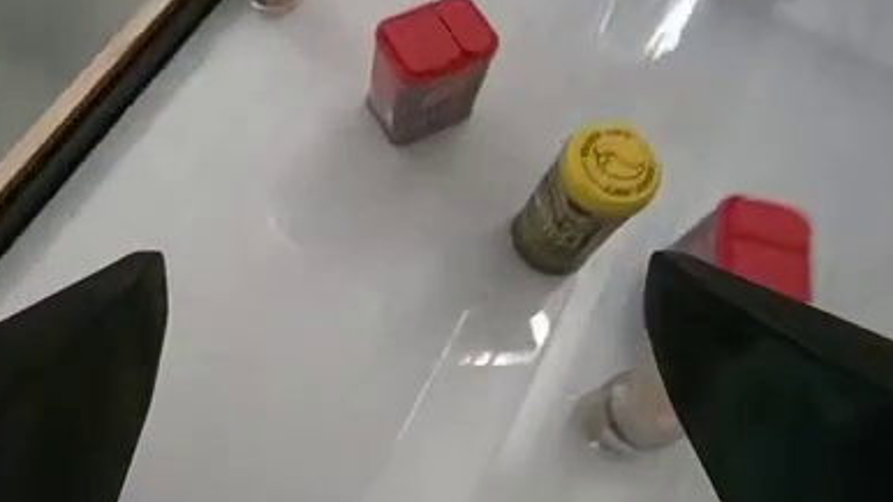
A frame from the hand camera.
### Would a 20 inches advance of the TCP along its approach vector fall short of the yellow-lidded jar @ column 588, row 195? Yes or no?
no

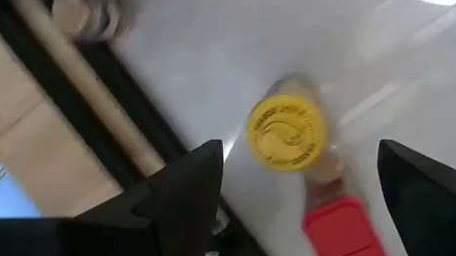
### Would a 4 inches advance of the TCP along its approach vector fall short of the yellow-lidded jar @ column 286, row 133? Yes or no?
no

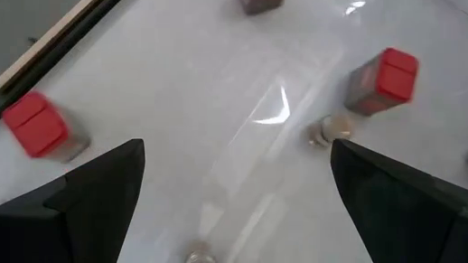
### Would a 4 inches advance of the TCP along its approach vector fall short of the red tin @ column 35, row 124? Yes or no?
yes

